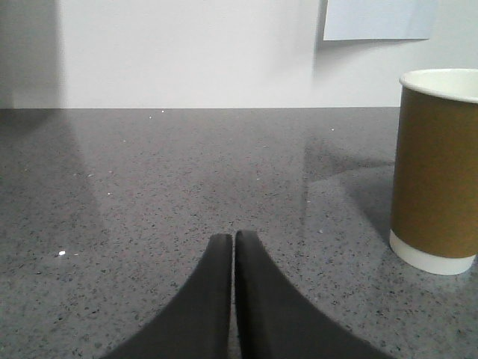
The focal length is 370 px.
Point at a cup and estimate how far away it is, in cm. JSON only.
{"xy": [434, 224], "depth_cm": 24.9}
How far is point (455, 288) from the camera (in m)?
0.243
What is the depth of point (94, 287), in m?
0.239
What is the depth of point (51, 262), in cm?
26.0
